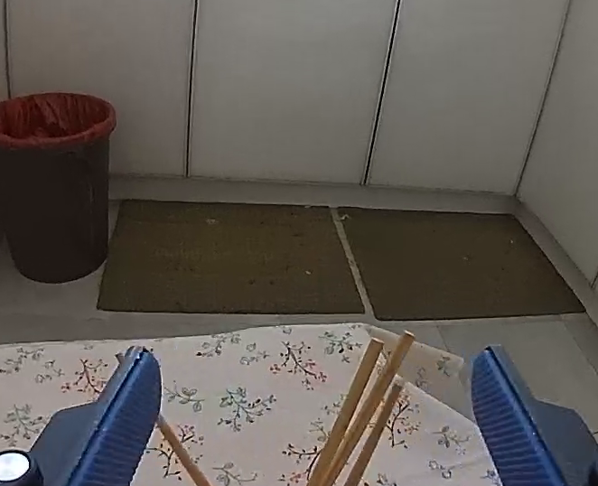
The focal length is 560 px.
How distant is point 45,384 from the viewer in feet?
1.56

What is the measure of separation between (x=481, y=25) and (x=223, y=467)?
40.03 inches

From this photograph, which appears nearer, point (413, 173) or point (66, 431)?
point (66, 431)

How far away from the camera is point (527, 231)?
1343 millimetres

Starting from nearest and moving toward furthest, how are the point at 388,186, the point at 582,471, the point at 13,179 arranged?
the point at 582,471 → the point at 13,179 → the point at 388,186

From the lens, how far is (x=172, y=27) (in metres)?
1.01

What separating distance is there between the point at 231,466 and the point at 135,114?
861 mm

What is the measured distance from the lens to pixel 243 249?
115.5 cm

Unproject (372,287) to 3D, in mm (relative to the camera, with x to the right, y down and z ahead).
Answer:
(146, 89, 1104)

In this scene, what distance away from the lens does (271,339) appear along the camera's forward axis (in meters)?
0.56

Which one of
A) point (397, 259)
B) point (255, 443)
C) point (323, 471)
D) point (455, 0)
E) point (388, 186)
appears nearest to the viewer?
point (323, 471)

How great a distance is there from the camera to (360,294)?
1081 millimetres

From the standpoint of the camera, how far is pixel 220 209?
127.0cm

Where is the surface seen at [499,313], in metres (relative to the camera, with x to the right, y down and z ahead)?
(0.405, 0.144, 1.072)

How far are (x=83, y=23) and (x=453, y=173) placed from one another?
0.90 m

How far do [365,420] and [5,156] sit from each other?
2.525 feet

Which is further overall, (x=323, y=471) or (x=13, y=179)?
(x=13, y=179)

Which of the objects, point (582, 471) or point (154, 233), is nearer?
point (582, 471)

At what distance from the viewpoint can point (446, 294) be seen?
110.6cm

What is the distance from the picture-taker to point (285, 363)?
53.3cm

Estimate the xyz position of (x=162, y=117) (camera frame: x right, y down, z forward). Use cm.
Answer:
(-28.8, -26.0, 112.5)

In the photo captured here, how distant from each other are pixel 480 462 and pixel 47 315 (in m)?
0.77

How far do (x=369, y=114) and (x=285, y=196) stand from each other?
10.81 inches
